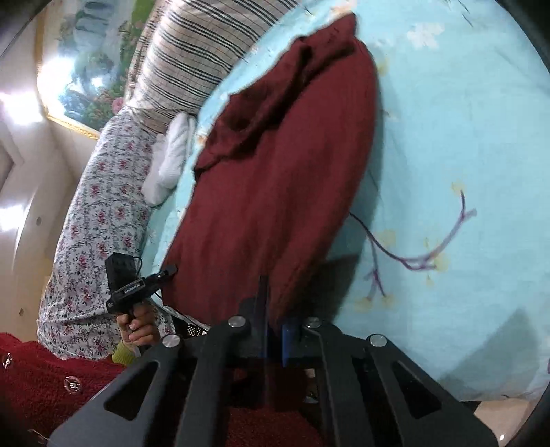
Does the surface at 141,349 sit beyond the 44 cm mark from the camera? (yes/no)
No
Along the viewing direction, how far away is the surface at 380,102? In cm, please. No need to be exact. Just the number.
10
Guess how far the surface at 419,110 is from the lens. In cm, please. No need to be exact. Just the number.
8
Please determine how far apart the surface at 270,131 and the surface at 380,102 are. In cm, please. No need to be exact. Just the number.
17
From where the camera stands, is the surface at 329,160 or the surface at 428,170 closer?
surface at 428,170
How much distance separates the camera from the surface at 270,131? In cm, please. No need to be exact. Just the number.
25
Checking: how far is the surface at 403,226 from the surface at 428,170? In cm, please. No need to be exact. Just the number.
3
